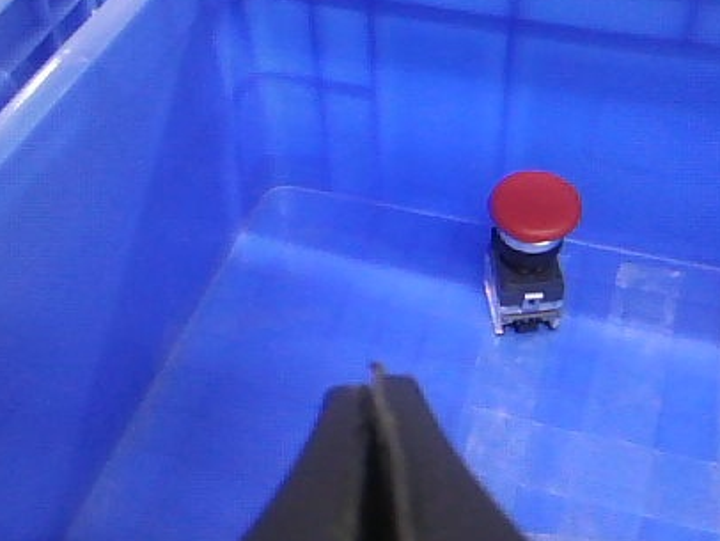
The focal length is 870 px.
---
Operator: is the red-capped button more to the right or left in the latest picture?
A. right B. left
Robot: A
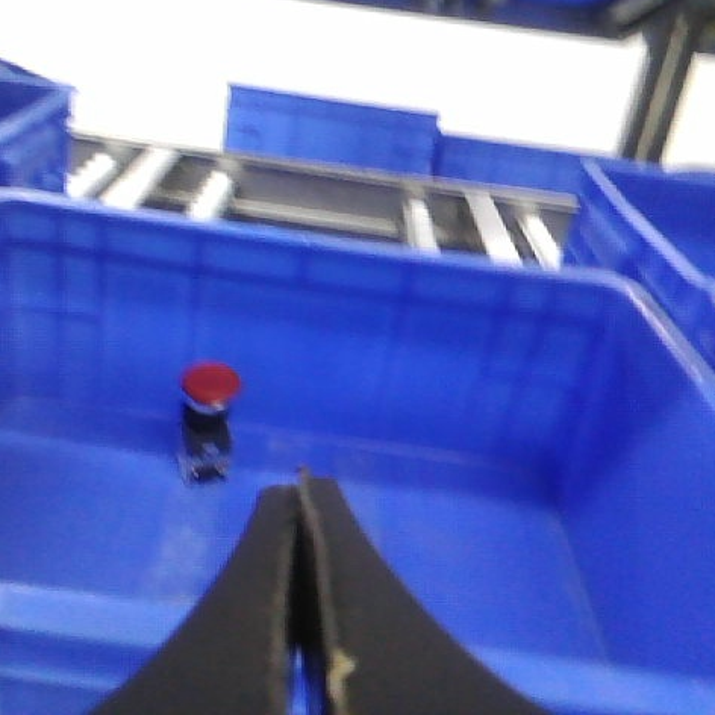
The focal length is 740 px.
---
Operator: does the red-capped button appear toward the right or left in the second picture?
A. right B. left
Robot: B
